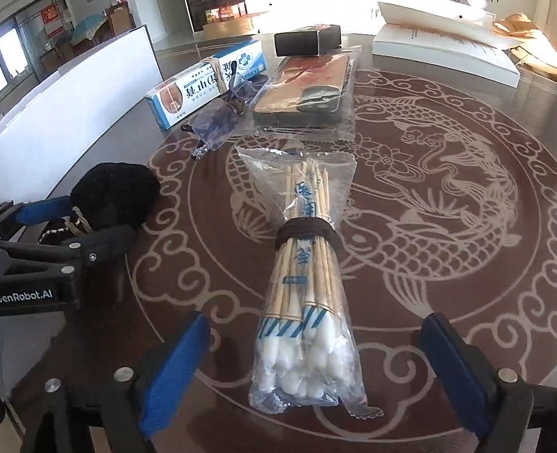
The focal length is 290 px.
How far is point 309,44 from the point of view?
0.280 m

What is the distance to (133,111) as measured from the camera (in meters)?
0.317

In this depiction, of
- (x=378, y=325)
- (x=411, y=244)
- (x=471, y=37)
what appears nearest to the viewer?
(x=378, y=325)

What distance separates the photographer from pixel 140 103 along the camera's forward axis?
33.1 cm

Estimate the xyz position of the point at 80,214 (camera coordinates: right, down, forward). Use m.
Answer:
(-0.129, -0.009, 0.151)

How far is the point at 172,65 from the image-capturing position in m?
0.428

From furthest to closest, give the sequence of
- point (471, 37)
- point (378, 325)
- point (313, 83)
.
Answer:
point (471, 37) → point (313, 83) → point (378, 325)

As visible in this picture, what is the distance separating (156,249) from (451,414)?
177mm

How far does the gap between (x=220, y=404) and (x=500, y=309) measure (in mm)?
138

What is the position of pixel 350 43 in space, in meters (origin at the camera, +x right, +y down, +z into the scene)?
(0.099, -0.276, 0.353)

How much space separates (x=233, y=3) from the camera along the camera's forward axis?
2.297 m

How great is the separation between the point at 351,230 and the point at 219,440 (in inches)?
4.80

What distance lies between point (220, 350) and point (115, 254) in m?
0.087

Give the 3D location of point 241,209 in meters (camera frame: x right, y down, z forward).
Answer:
(-0.022, -0.010, 0.169)

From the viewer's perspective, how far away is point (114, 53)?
0.263 m

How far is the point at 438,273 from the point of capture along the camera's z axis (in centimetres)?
12.2

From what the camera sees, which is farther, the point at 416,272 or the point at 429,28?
the point at 429,28

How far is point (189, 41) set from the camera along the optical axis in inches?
109.27

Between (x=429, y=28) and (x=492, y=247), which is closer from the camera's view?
(x=492, y=247)

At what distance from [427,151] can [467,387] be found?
16.4cm

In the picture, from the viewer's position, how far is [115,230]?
0.151 meters

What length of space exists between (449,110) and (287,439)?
270 millimetres

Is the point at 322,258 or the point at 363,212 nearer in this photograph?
the point at 322,258
